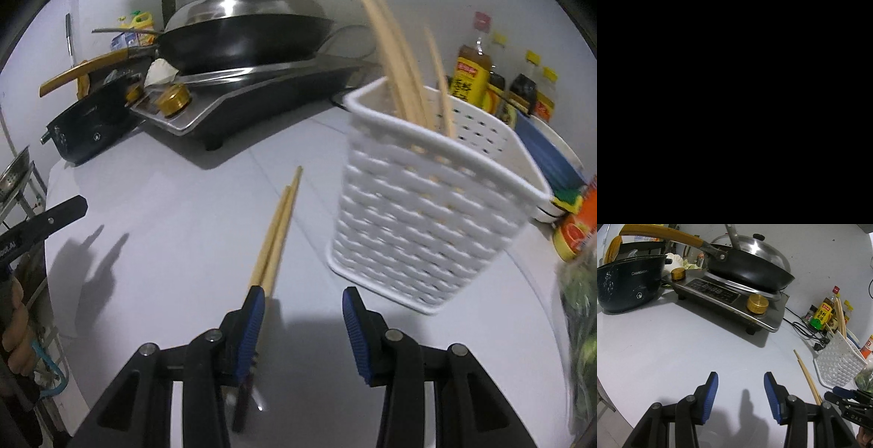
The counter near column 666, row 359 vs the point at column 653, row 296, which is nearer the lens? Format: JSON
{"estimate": "counter near column 666, row 359"}
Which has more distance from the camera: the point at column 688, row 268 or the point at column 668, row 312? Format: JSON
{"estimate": "point at column 688, row 268"}
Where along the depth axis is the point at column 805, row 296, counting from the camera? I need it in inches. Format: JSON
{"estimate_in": 21.8}
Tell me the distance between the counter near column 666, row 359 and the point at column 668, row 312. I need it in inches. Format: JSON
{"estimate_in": 5.7}
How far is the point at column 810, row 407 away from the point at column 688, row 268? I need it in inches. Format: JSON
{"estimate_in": 23.0}
